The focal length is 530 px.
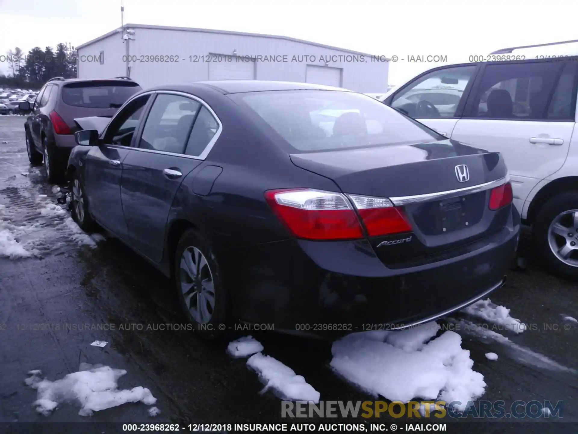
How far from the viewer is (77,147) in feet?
18.2

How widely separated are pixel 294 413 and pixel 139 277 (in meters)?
2.26

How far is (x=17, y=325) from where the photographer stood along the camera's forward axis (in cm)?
356

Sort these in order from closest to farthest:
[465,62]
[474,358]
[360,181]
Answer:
[360,181] < [474,358] < [465,62]

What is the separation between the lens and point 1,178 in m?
9.12

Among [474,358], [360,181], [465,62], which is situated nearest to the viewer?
[360,181]

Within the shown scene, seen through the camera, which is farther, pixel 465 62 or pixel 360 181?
pixel 465 62

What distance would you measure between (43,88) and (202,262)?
8080 millimetres

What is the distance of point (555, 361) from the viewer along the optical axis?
310 centimetres

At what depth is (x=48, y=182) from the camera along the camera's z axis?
859 cm

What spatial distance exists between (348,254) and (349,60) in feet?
96.5

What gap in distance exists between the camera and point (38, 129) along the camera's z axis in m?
9.03

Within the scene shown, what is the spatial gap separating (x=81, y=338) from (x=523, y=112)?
3.84 m

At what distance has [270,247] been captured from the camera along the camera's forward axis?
259cm

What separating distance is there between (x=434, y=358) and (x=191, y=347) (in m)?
1.45

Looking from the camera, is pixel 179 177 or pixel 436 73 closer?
pixel 179 177

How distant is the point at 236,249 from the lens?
279cm

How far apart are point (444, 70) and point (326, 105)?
2022 mm

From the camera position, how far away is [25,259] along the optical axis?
191 inches

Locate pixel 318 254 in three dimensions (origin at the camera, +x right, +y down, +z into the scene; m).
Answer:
(0.13, 0.17, 2.44)

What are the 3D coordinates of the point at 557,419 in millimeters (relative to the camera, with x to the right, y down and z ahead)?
(1309, 985, 2572)

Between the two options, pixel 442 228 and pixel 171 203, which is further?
pixel 171 203

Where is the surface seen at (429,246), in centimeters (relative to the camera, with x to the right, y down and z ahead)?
(70, 15, 262)
